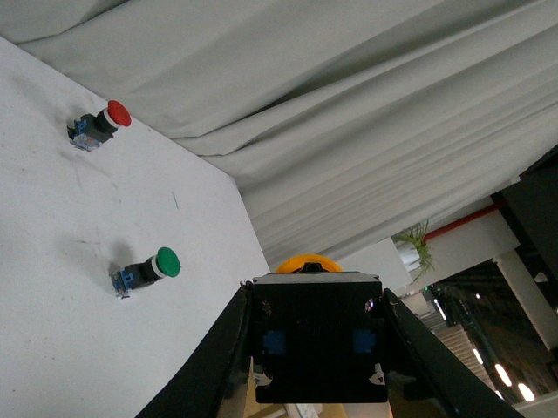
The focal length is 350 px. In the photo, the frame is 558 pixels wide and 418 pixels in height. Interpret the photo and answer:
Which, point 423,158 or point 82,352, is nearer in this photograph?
point 82,352

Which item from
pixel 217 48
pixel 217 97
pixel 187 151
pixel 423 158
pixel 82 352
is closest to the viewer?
pixel 82 352

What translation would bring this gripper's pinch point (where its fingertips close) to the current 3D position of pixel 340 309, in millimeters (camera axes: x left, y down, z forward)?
(-6, 2, -17)

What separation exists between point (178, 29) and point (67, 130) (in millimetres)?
202

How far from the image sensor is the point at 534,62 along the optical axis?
3.037ft

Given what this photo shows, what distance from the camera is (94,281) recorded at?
388 mm

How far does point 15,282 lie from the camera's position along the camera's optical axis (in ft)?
0.998

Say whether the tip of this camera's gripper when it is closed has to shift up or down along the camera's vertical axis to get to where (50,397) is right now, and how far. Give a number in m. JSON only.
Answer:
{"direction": "down", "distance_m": 0.134}

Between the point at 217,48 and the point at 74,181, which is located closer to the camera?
the point at 74,181

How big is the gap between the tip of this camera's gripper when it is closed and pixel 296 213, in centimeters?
117.3

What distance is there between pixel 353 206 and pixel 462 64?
0.758 metres

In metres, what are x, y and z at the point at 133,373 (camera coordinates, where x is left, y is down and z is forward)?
(0.161, 0.177, 0.382)

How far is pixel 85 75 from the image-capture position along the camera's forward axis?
51.1 centimetres

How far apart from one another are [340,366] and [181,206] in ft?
2.007

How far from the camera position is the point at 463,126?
121.0 centimetres

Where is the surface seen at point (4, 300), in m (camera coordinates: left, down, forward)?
(0.231, 0.073, 0.289)

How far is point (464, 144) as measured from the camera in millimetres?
1346

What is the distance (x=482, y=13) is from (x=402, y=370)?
0.851m

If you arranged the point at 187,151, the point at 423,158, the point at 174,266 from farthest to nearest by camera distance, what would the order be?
the point at 423,158, the point at 187,151, the point at 174,266

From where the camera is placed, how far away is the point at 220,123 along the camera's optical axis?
72.2cm

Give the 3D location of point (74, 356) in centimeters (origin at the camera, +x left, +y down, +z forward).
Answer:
(19.4, 13.5, 32.6)

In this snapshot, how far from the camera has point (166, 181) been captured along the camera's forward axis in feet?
2.114

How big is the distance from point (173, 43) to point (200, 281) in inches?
14.91

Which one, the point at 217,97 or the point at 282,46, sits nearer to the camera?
the point at 282,46

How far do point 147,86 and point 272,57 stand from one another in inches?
8.47

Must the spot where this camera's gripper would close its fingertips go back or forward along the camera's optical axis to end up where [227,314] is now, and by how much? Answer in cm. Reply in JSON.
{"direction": "back", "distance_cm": 1.8}

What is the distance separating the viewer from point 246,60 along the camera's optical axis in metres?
0.583
